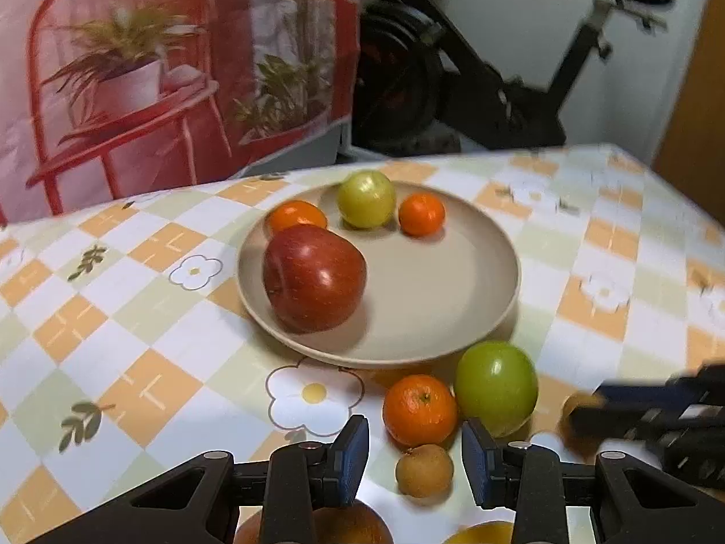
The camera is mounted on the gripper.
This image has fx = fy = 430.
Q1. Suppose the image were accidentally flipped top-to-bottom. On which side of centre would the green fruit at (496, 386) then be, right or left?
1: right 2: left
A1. 1

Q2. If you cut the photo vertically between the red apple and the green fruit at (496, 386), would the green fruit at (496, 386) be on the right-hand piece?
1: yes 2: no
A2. 1

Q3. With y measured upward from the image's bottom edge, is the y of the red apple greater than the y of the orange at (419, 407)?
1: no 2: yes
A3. 2

